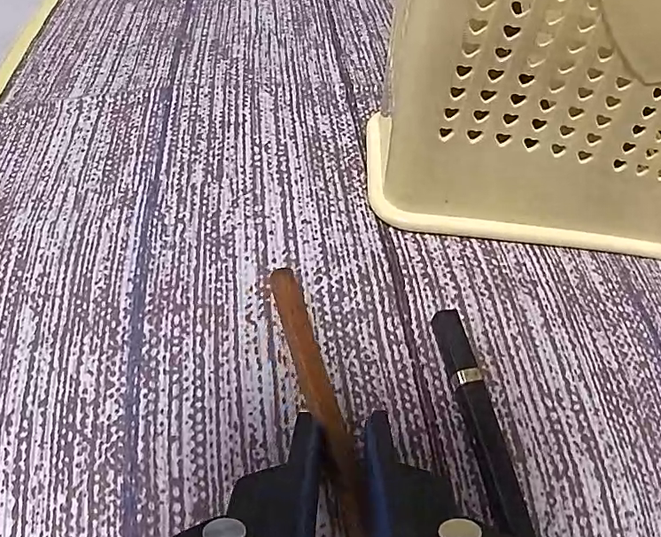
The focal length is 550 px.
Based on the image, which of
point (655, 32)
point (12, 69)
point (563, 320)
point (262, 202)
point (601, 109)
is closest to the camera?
point (655, 32)

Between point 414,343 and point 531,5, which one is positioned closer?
point 531,5

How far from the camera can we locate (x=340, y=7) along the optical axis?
0.273 m

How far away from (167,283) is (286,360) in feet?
0.140

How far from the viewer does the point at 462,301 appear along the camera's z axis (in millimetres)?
157

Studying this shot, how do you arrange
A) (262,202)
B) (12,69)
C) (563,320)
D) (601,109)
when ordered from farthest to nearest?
(12,69) → (262,202) → (563,320) → (601,109)

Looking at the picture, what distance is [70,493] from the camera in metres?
0.112

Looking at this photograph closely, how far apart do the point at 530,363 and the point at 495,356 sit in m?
0.011

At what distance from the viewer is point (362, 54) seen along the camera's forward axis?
24.2cm

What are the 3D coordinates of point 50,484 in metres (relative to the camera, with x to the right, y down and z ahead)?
(-0.069, 0.052, 0.113)

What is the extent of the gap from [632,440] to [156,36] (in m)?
0.261

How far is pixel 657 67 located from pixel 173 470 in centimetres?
16.0

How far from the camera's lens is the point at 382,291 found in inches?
6.19

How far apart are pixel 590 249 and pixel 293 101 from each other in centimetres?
12.7

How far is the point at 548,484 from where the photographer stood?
0.123 metres

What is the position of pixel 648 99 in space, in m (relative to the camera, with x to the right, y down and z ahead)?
(0.087, -0.048, 0.127)

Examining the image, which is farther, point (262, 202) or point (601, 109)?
point (262, 202)

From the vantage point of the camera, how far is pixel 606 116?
13.4cm

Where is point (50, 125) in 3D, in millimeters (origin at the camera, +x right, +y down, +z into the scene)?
(-114, -59, 196)

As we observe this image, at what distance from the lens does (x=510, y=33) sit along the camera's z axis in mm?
119

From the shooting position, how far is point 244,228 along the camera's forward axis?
169mm

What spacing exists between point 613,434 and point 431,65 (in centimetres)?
11.2

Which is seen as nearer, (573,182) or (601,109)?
(601,109)
